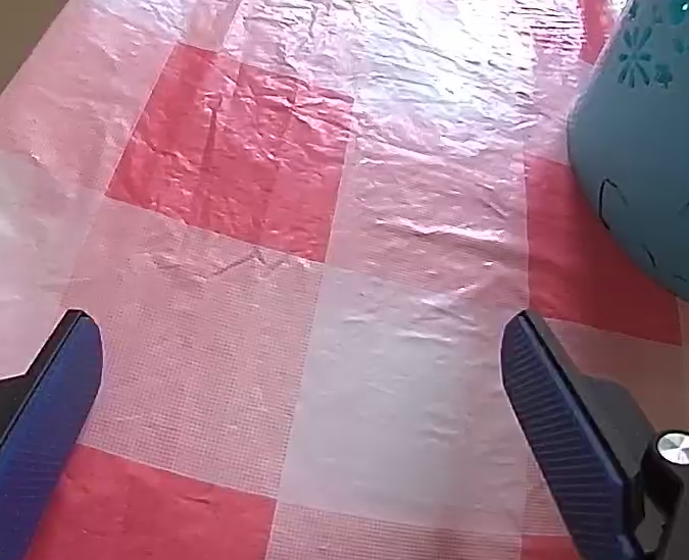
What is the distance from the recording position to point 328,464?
127mm

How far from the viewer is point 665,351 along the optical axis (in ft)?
0.545

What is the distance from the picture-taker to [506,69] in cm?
20.3

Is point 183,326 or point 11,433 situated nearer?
point 11,433

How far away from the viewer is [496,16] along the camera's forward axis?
0.216 meters

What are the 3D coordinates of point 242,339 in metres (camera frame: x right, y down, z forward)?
(-0.022, 0.013, 0.135)

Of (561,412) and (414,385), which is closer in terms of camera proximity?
(561,412)

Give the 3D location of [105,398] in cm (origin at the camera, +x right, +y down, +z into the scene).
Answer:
(-4.7, 2.5, 11.9)

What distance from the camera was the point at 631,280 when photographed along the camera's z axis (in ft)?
0.574

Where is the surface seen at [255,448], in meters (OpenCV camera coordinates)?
(-0.017, 0.035, 0.125)

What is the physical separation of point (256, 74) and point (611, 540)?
5.75 inches

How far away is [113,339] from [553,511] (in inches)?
4.15

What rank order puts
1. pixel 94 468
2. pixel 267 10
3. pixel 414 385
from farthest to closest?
pixel 267 10 > pixel 414 385 > pixel 94 468

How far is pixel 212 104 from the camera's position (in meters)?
0.160

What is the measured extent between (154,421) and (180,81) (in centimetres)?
9.2

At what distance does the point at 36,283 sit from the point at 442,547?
0.338ft

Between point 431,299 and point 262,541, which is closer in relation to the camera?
point 262,541

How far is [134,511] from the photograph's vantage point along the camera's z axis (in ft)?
0.363

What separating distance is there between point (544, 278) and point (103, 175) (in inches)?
4.62

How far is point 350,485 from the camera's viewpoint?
0.126 meters

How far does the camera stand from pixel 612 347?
0.531ft

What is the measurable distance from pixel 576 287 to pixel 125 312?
4.63 inches

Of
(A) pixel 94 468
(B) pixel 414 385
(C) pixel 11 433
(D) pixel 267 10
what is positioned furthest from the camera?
(D) pixel 267 10
